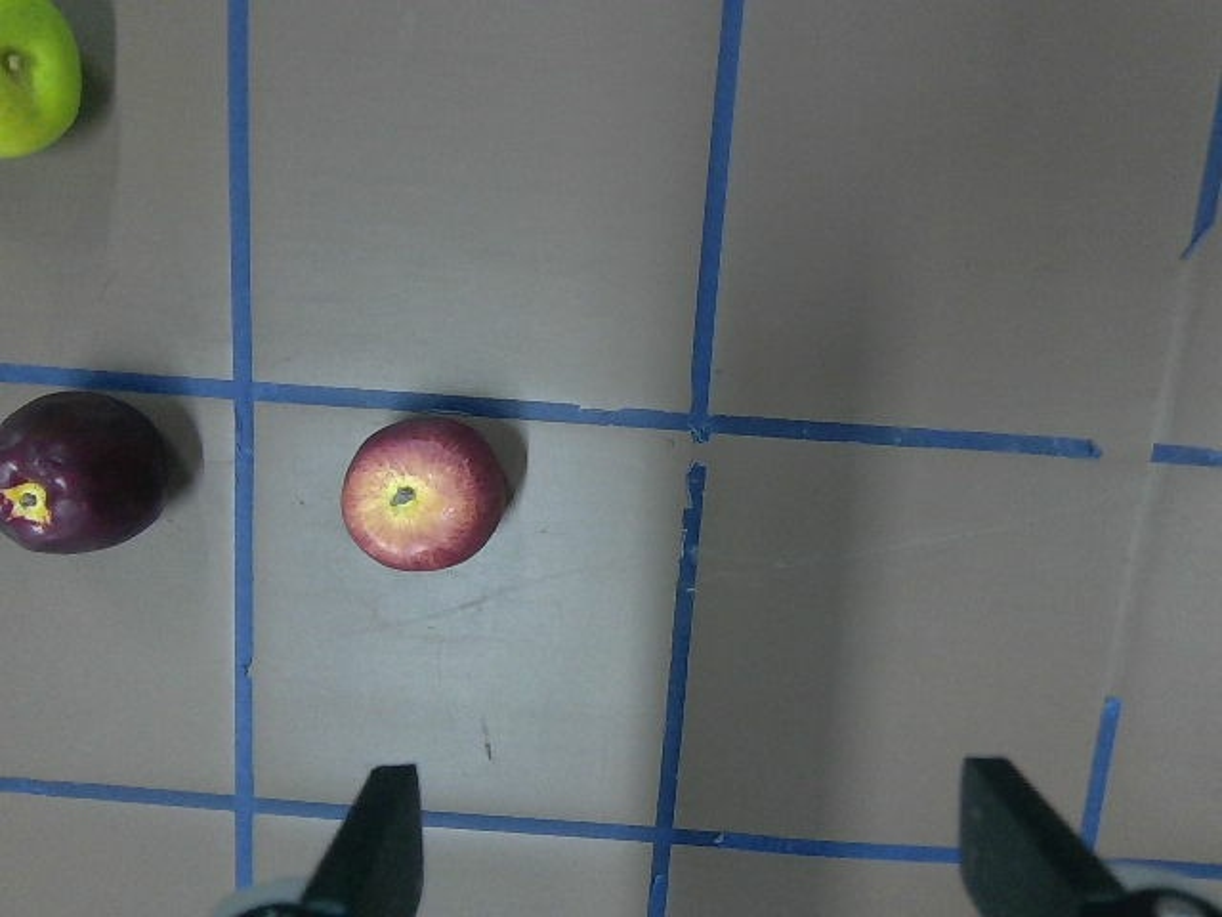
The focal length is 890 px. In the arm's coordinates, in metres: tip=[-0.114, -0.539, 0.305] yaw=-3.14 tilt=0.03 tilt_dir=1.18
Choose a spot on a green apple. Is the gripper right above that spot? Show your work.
Green apple: at (29, 71)
Going straight down, the gripper lands at: (649, 489)
Gap right in the picture ≈ -0.276 m
Gap up in the picture ≈ 0.202 m
Picture right, in the arm's axes = (cos(yaw), sin(yaw)) = (cos(-3.14), sin(-3.14)) = (-1.000, -0.002)
Picture up, in the arm's axes = (-sin(yaw), cos(yaw)) = (0.002, -1.000)
Move = gap right × picture right + gap up × picture up = -0.276 × (-1.000, -0.002) + 0.202 × (0.002, -1.000) = (0.276, -0.201) m
Target = tip + move = (-0.114, -0.539) + (0.276, -0.201) = (0.162, -0.740) m
Length of the move = √(0.276² + (-0.201)²) = 0.341 m
Lined up (within 0.02 m)? 0.341 ≥ 0.02, so no
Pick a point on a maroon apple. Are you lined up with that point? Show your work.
Maroon apple: at (75, 472)
Going straight down, the gripper lands at: (649, 489)
Gap right in the picture ≈ -0.262 m
Gap up in the picture ≈ 0.023 m
Picture right, in the arm's axes = (cos(yaw), sin(yaw)) = (cos(-3.14), sin(-3.14)) = (-1.000, -0.002)
Picture up, in the arm's axes = (-sin(yaw), cos(yaw)) = (0.002, -1.000)
Move = gap right × picture right + gap up × picture up = -0.262 × (-1.000, -0.002) + 0.023 × (0.002, -1.000) = (0.262, -0.022) m
Target = tip + move = (-0.114, -0.539) + (0.262, -0.022) = (0.148, -0.561) m
Length of the move = √(0.262² + (-0.022)²) = 0.263 m
Lined up (within 0.02 m)? 0.263 ≥ 0.02, so no
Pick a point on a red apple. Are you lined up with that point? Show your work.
Red apple: at (424, 495)
Going straight down, the gripper lands at: (649, 489)
Gap right in the picture ≈ -0.105 m
Gap up in the picture ≈ 0.009 m
Picture right, in the arm's axes = (cos(yaw), sin(yaw)) = (cos(-3.14), sin(-3.14)) = (-1.000, -0.002)
Picture up, in the arm's axes = (-sin(yaw), cos(yaw)) = (0.002, -1.000)
Move = gap right × picture right + gap up × picture up = -0.105 × (-1.000, -0.002) + 0.009 × (0.002, -1.000) = (0.105, -0.009) m
Target = tip + move = (-0.114, -0.539) + (0.105, -0.009) = (-0.009, -0.548) m
Length of the move = √(0.105² + (-0.009)²) = 0.105 m
Lined up (within 0.02 m)? 0.105 ≥ 0.02, so no
